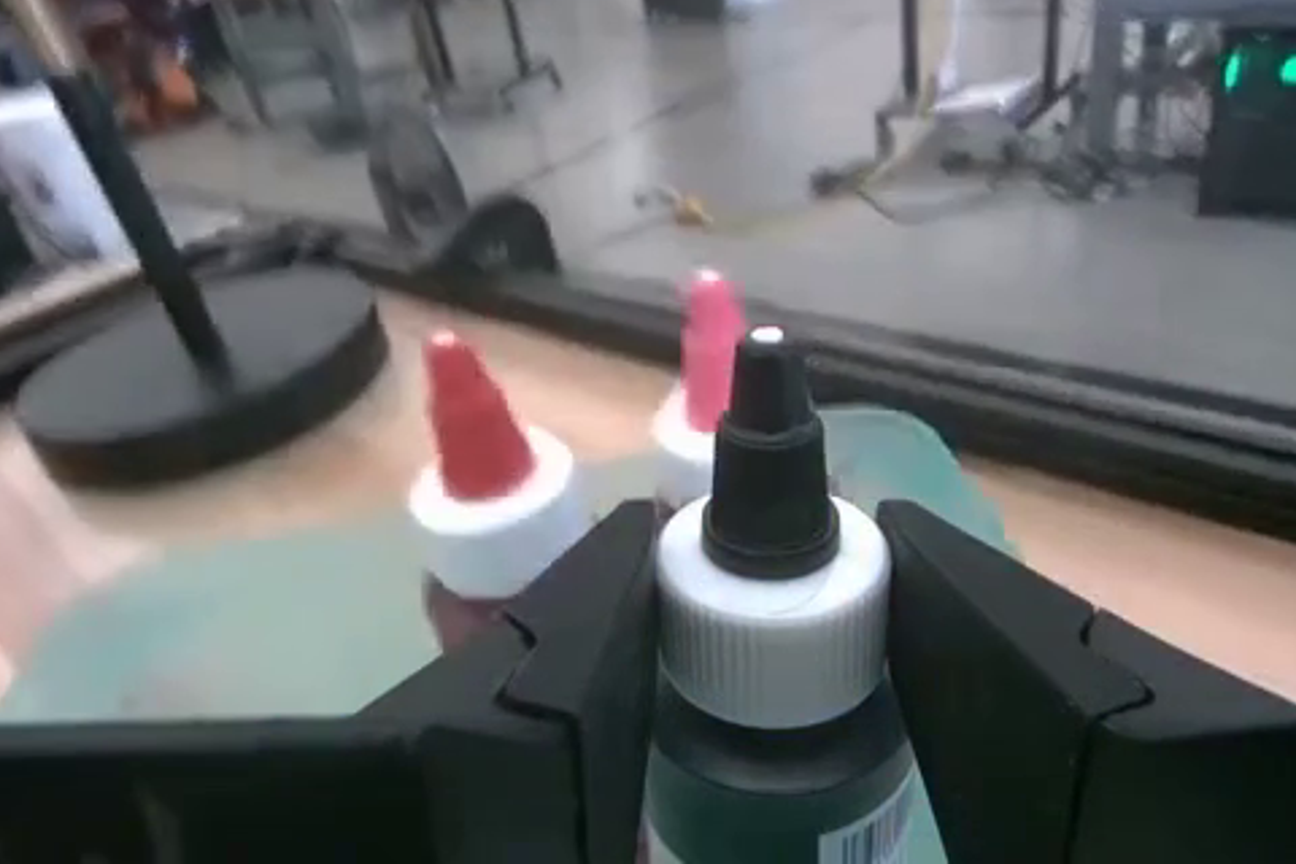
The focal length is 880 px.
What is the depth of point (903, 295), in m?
2.22
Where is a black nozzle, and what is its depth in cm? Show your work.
Location: (768, 514)
Endpoints: (772, 328), (772, 579)
Size in pixels = 579 - 328 = 251 px
True size ≈ 2.6 cm
Distance from the camera = focal length × true size / size in pixels = 880 × 2.6 / 251 = 9.1 cm
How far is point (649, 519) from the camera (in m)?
0.10
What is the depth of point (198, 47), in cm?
475.8
